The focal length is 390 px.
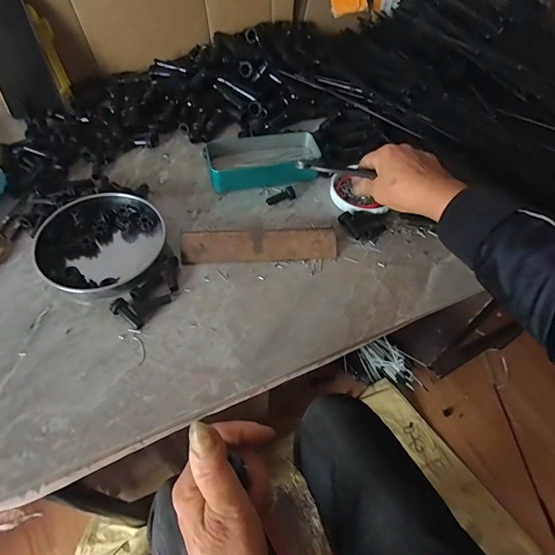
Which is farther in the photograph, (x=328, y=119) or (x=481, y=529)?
(x=481, y=529)

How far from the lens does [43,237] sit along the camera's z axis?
443 mm

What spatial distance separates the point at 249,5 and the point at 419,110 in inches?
14.30

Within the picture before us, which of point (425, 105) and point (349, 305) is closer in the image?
point (349, 305)

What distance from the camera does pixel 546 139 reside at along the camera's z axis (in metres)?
0.516

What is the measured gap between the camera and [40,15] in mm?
579

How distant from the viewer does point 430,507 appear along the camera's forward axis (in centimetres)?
48.8

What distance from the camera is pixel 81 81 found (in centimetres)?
67.7

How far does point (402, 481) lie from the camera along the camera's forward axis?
0.506 metres

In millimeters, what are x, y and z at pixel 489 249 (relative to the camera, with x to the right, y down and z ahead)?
(188, -24, 344)

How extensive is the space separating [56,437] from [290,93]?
583 mm

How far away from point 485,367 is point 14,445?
1296 millimetres

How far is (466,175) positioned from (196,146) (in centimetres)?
39.4

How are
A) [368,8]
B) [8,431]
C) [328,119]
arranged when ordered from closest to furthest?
[8,431]
[328,119]
[368,8]

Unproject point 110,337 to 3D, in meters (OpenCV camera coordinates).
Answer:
(-0.170, 0.061, 0.394)

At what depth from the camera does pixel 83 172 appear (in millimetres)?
544

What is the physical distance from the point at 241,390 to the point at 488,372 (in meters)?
1.142

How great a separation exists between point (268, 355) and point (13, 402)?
236 mm

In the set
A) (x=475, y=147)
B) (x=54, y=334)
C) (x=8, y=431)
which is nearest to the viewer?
(x=8, y=431)

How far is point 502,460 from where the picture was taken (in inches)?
42.95

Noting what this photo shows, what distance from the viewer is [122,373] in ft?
1.220

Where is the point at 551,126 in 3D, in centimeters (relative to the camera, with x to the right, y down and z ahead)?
(37.0, -20.4, 52.2)

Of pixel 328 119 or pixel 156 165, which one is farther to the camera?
pixel 328 119
